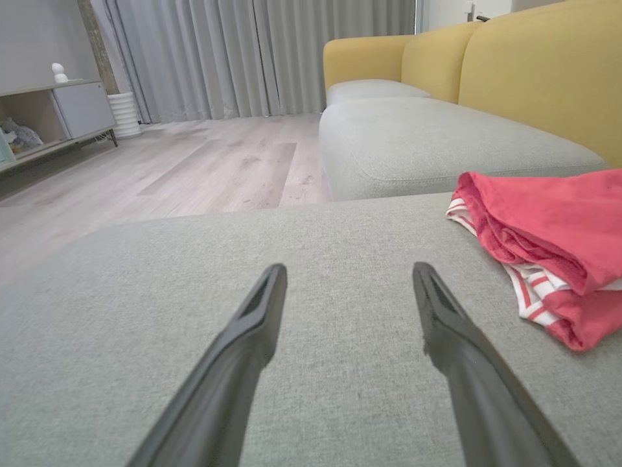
Looking at the surface at column 295, row 109 and the surface at column 390, row 361, the one further back is the surface at column 295, row 109.
Looking at the surface at column 582, row 366 and the surface at column 321, row 61, the one further back is the surface at column 321, row 61.
Looking at the surface at column 357, row 403 and the surface at column 26, row 335, the one further back is the surface at column 26, row 335.
The range from the camera to the surface at column 138, row 211 is 1.445 m.
A string stretched from the surface at column 357, row 403 to the surface at column 295, row 109 would measure 3.716 m.
